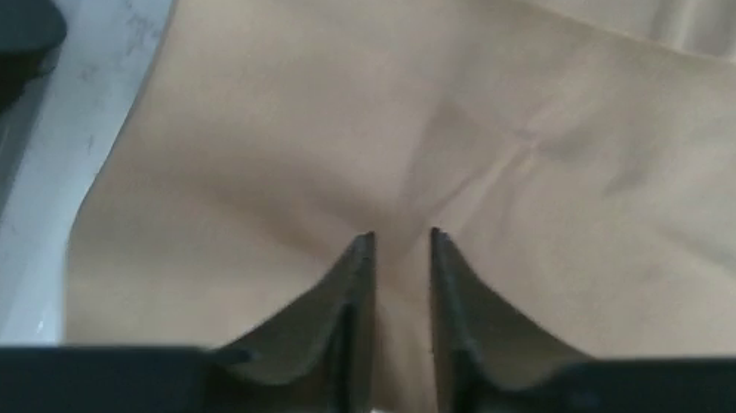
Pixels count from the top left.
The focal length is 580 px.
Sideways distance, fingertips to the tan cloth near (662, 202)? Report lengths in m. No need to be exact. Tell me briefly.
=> Probably 0.08m right.
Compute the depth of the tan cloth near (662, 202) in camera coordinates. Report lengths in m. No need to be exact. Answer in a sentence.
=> It's 0.18m away.
